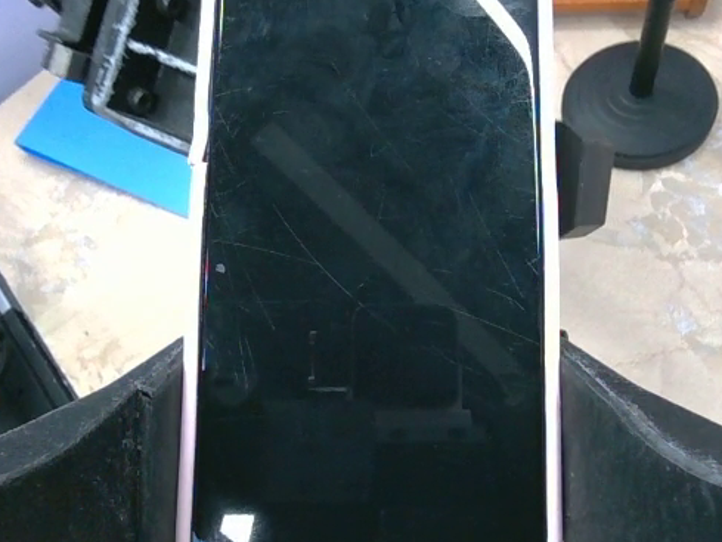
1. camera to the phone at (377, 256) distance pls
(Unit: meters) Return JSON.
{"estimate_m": 0.126}
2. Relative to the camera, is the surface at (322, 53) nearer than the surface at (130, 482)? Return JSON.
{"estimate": false}
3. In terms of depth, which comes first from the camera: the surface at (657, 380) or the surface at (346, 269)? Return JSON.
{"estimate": "surface at (346, 269)"}
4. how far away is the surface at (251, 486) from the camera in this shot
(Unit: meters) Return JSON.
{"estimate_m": 0.121}
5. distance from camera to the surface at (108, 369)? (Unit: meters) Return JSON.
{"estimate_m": 0.511}
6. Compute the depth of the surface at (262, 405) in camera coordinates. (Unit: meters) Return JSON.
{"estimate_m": 0.123}
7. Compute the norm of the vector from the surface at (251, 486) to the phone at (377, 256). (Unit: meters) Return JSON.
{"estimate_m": 0.050}
